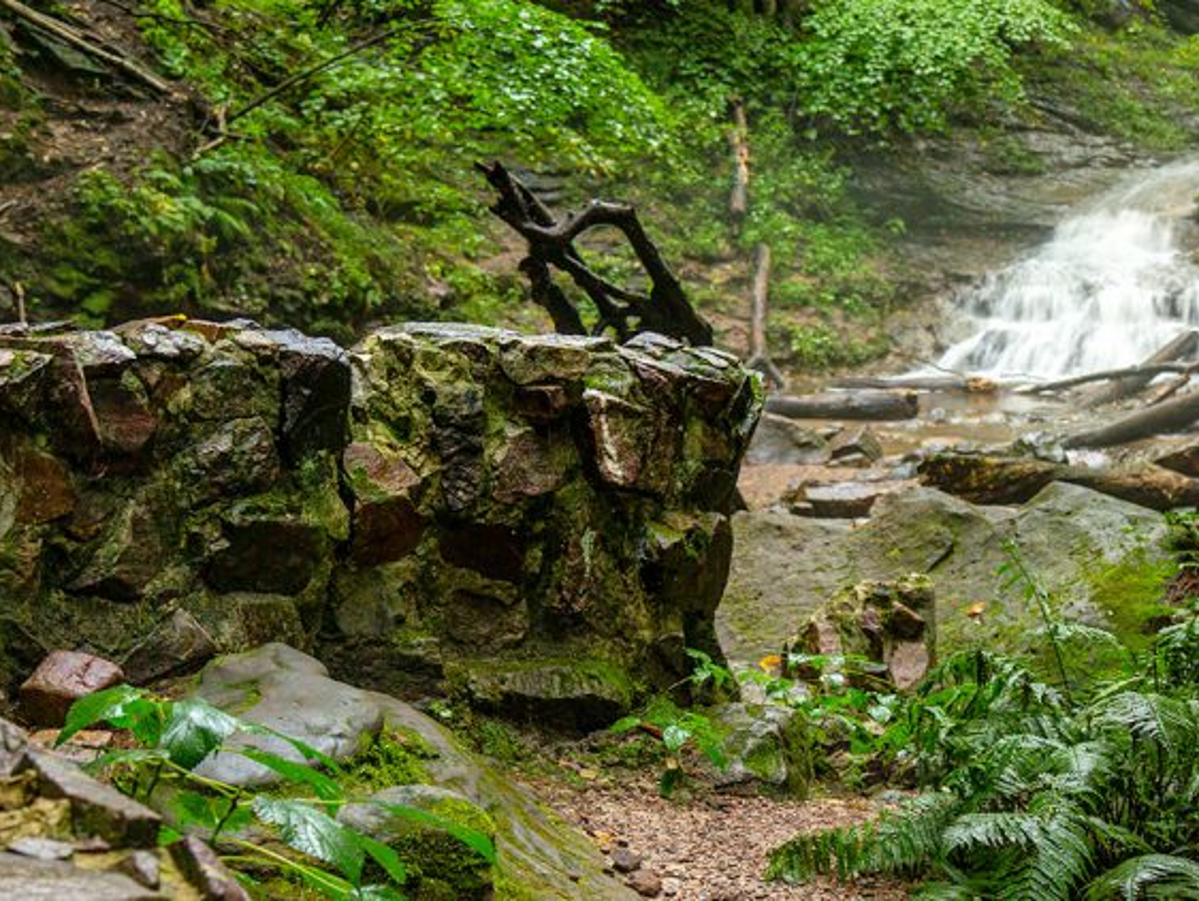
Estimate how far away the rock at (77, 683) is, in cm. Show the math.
Opposite edges: (27, 723), (114, 662)
Real span ≈ 26.8 cm
Span in pixels = sqrt((114 - 27)^2 + (723 - 662)^2) = 106 px
Focal length ≈ 1160 px
Depth = focal length * real span / span in pixels = 1160 * 26.8 / 106 = 293.3 cm
